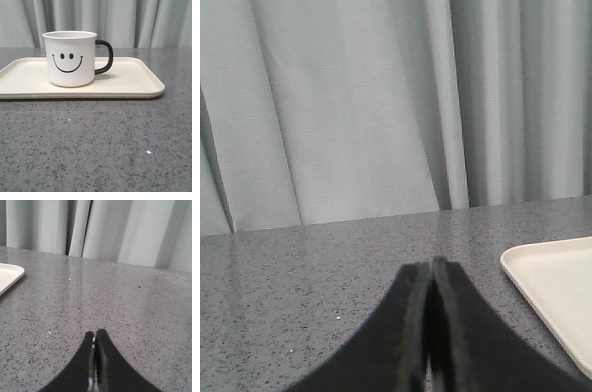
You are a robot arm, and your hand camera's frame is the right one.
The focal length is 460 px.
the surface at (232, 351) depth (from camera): 34.7cm.
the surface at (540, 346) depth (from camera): 30.6cm.
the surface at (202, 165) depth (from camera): 61.0cm.
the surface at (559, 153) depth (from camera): 65.0cm.
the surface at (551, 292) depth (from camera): 37.3cm.
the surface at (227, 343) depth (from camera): 35.9cm.
